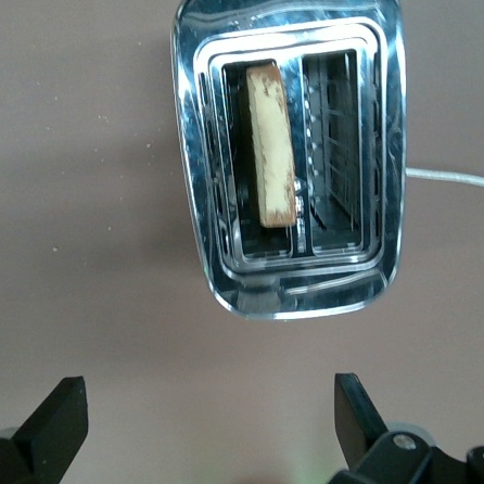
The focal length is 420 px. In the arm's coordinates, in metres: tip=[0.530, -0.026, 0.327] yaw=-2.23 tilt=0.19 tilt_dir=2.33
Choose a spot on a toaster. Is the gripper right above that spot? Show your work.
Toaster: at (204, 240)
Going straight down, the gripper lands at: (228, 246)
Gap right in the image: about -0.017 m
Gap up in the image: about 0.004 m
Image right, in the arm's axes = (cos(yaw), sin(yaw)) = (cos(-2.23), sin(-2.23)) = (-0.612, -0.790)
Image up, in the arm's axes = (-sin(yaw), cos(yaw)) = (0.790, -0.612)
Move = gap right * image right + gap up * image up = -0.017 * (-0.612, -0.790) + 0.004 * (0.790, -0.612) = (0.014, 0.011) m
Target = tip + move = (0.530, -0.026) + (0.014, 0.011) = (0.544, -0.015) m
Distance to move = sqrt(0.014^2 + 0.011^2) = 0.018 m
Lined up (within 0.02 m)? 0.018 < 0.02, so yes
